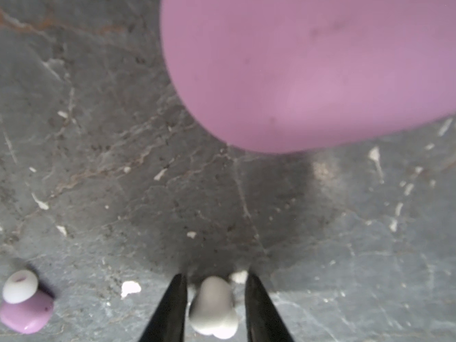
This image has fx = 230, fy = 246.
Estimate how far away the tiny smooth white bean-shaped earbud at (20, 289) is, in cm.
10.7
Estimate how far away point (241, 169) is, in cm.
7.5
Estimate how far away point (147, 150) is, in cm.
7.6
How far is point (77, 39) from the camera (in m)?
0.065
